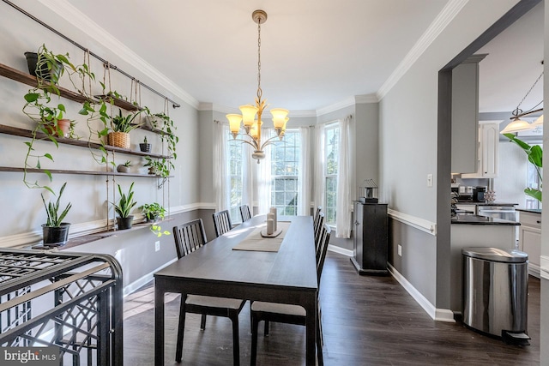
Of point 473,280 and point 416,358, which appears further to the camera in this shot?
point 473,280

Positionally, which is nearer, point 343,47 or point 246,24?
point 246,24

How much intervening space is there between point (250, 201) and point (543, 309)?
3.86 m

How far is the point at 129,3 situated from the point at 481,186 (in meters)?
6.24

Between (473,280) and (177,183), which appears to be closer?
(473,280)

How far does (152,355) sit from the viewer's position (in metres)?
1.75

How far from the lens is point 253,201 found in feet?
15.1

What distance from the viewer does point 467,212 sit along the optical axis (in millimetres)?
3924

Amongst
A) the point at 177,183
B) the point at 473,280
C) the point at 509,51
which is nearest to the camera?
the point at 473,280

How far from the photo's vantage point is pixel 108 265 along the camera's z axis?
739 mm

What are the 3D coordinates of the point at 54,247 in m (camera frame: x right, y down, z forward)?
(-1.58, 0.46, 1.70)

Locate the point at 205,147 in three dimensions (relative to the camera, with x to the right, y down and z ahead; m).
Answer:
(-1.26, -0.66, 4.30)

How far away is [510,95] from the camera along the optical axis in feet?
12.4

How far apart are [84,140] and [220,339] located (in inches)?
83.1

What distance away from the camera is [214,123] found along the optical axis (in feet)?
14.1

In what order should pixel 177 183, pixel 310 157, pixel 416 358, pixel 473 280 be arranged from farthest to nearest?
pixel 310 157 > pixel 177 183 > pixel 473 280 > pixel 416 358

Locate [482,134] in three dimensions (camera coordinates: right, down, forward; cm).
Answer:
(404, -95, 459)

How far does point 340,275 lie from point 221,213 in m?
1.81

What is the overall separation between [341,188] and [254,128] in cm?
213

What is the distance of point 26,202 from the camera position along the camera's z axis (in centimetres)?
171

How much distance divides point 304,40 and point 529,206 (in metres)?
5.71

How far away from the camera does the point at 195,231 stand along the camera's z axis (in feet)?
7.02

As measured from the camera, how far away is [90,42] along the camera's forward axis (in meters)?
2.18
